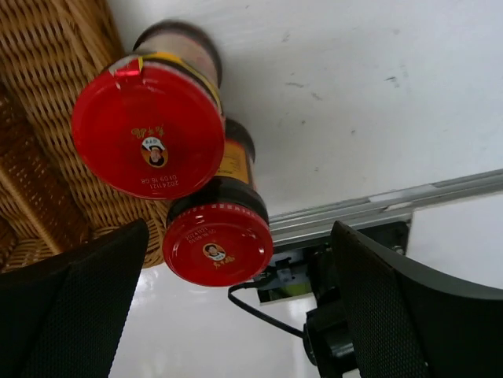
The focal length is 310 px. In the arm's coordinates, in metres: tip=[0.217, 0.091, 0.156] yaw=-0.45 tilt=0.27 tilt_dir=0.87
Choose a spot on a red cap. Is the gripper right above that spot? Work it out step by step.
Red cap: pixel (217, 244)
Spot straight below the gripper: (237, 195)
Error right in the picture ≈ -0.012 m
Error up in the picture ≈ -0.026 m
Picture right, in the arm's axes = (cos(yaw), sin(yaw)) = (cos(-0.45), sin(-0.45)) = (0.900, -0.435)
Picture up, in the arm's axes = (-sin(yaw), cos(yaw)) = (0.435, 0.900)
Move = error right * picture right + error up * picture up = -0.012 * (0.900, -0.435) + (-0.026) * (0.435, 0.900) = (-0.022, -0.018) m
Goal = tip + move = (0.217, 0.091) + (-0.022, -0.018) = (0.195, 0.073) m
Distance to move = sqrt((-0.022)^2 + (-0.018)^2) = 0.028 m
Lined up (within 0.02 m)? 0.028 >= 0.02, so no
